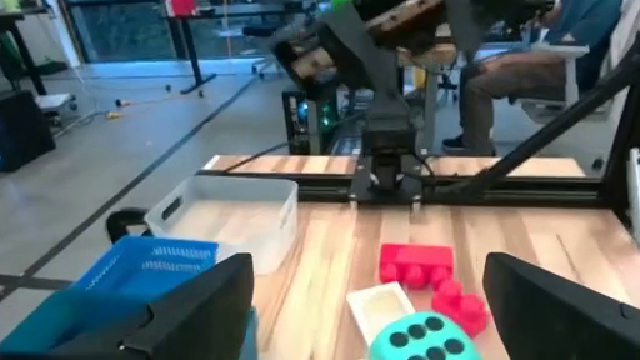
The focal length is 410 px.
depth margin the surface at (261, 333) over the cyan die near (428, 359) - 15 cm
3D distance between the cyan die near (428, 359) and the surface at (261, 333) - 22 cm
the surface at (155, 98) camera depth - 460 cm
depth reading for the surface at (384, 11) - 27 cm
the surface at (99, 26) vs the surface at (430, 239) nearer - the surface at (430, 239)
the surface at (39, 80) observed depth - 438 cm
